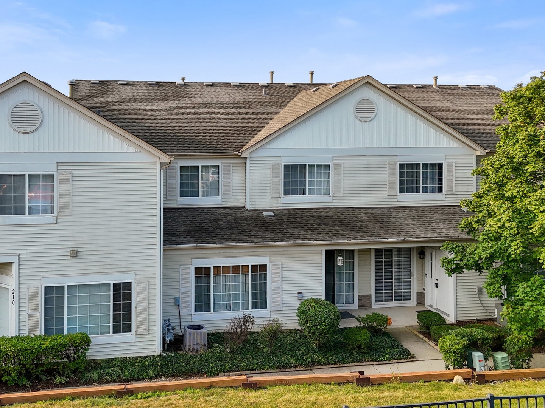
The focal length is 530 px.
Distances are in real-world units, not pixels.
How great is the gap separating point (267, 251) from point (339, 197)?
3.67m

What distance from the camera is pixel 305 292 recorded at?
1648 cm

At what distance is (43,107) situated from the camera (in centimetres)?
1317

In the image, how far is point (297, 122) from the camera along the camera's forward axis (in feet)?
58.7

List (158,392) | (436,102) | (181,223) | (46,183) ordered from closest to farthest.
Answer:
(158,392) → (46,183) → (181,223) → (436,102)

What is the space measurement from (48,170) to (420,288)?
13.0m

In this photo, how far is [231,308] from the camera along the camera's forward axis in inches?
638

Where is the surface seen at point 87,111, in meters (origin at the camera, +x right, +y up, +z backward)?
(-4.63, 2.32, -13.29)

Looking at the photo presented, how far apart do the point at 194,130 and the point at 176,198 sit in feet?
9.41

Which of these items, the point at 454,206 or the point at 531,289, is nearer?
the point at 531,289

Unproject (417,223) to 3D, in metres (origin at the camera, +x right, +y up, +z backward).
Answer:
(4.84, -0.64, -17.70)

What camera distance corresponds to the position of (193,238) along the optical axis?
15.9 m

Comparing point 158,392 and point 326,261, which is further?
point 326,261

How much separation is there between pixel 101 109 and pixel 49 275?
826 centimetres

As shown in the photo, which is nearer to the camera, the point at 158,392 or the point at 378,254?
the point at 158,392

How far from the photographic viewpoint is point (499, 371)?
39.5 feet

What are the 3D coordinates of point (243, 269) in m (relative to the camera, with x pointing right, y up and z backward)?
(-0.87, -2.02, -16.23)

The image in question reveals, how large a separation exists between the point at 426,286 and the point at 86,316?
11557 mm

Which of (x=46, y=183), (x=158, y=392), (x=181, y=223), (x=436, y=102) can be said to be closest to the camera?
(x=158, y=392)

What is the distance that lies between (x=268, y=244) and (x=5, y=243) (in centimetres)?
707

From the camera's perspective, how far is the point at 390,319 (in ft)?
52.6

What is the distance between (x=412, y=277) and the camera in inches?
755

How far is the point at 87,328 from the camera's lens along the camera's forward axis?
13691 mm
